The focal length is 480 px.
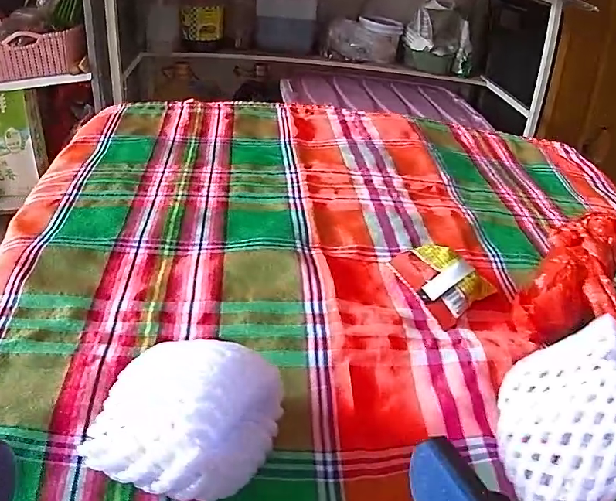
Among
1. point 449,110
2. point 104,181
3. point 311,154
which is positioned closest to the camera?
point 104,181

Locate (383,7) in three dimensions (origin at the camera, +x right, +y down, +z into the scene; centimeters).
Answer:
(25.3, -71.7, 127.4)

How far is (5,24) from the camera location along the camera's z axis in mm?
790

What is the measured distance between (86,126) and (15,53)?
61.4 centimetres

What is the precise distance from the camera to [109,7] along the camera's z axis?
0.805 m

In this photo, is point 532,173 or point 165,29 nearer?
point 532,173

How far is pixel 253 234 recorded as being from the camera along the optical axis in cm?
28.7

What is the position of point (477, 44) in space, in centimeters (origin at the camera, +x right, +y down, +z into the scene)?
(54.0, -62.9, 130.1)

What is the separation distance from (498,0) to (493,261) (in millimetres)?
1312

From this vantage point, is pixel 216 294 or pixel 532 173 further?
pixel 532 173

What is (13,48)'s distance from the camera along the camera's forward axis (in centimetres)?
77.3

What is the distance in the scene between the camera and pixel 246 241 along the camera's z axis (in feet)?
0.918

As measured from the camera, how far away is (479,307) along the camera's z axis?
26.1 cm

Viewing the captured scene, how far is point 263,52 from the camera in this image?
118.0 centimetres

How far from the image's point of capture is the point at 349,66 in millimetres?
1203

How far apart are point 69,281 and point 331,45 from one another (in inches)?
44.85

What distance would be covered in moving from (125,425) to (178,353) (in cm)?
3.3

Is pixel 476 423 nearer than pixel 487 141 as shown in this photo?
Yes

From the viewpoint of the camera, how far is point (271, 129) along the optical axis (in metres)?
0.424

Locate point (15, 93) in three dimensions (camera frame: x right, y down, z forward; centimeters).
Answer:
(-63.5, -37.6, 88.6)

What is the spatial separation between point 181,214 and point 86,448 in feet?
0.606

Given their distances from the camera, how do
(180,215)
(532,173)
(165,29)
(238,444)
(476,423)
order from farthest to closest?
1. (165,29)
2. (532,173)
3. (180,215)
4. (476,423)
5. (238,444)

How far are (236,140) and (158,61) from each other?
95.2cm
